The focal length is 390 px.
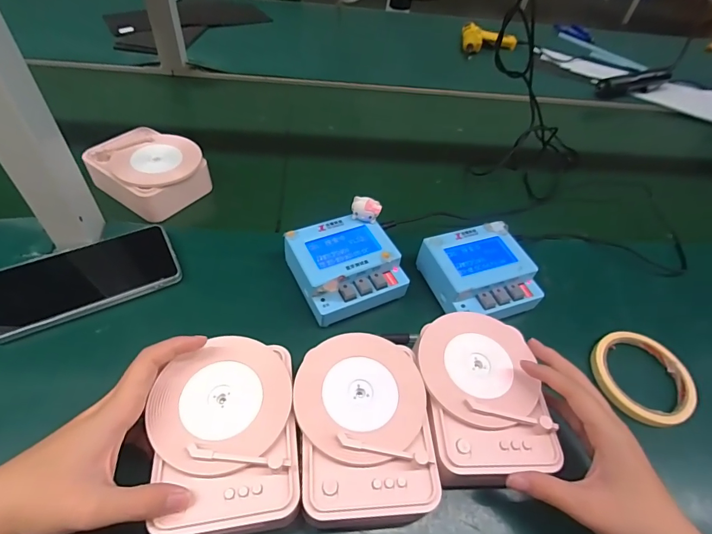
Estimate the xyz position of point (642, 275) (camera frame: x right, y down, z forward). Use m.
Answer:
(0.343, 0.011, 0.473)

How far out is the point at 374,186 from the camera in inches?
22.89

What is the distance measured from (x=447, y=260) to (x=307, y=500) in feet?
0.831

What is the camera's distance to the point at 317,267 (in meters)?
0.387

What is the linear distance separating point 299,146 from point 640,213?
500 millimetres

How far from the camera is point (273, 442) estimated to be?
0.916 feet

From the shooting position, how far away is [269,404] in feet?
0.970

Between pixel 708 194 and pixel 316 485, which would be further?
pixel 708 194

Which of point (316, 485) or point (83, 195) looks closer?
point (316, 485)

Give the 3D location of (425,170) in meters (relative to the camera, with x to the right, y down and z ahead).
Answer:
(0.109, -0.152, 0.621)

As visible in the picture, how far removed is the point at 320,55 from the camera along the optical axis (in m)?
0.900

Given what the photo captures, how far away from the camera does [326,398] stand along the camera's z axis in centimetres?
30.1

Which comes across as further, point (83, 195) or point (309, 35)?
point (309, 35)

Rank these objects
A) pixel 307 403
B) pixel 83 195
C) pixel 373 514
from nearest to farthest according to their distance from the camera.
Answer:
pixel 373 514 → pixel 307 403 → pixel 83 195

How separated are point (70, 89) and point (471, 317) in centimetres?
71.0

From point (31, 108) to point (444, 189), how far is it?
0.475m

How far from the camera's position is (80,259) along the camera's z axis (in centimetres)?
43.3

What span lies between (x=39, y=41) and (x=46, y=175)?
462 millimetres

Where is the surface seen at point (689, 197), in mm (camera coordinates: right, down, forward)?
(748, -155, 885)

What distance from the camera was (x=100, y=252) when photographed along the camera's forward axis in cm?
44.7

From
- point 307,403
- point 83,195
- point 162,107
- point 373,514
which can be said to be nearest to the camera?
point 373,514

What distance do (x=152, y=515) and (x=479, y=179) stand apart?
55.3cm

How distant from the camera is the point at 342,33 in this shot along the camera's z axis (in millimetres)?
960
